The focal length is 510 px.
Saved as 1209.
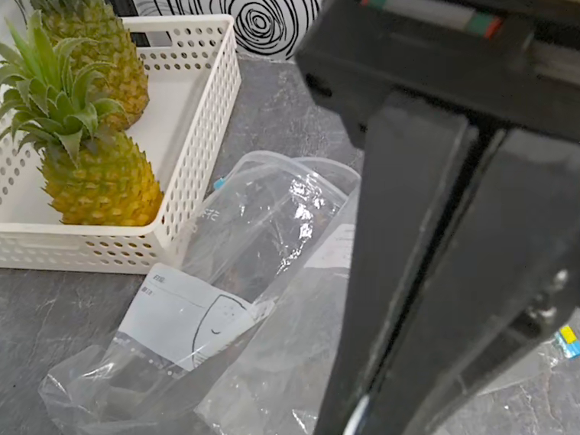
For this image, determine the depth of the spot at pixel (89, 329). approx. 51.8 cm
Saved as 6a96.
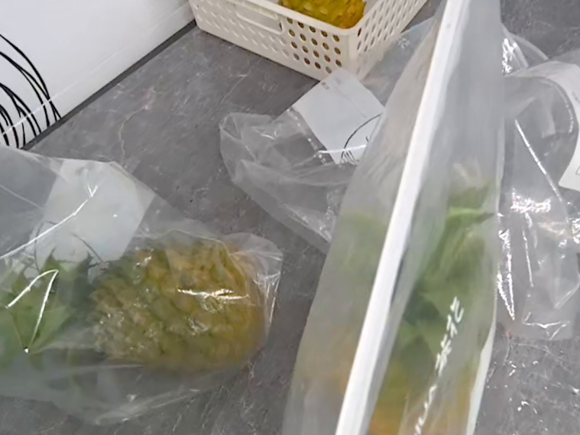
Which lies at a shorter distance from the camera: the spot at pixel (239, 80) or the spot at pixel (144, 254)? the spot at pixel (144, 254)
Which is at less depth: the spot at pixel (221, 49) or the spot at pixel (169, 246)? the spot at pixel (169, 246)
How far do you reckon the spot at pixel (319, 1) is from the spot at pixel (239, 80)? approx. 13.3 cm
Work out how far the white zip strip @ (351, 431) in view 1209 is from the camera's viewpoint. approx. 9.4 cm
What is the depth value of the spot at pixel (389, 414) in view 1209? approx. 9.2 cm
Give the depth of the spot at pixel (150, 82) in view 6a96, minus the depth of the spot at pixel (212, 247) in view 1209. 9.9 cm
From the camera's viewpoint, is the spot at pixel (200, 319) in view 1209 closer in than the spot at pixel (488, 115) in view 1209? no
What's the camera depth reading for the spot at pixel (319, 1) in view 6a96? approx. 55.7 cm
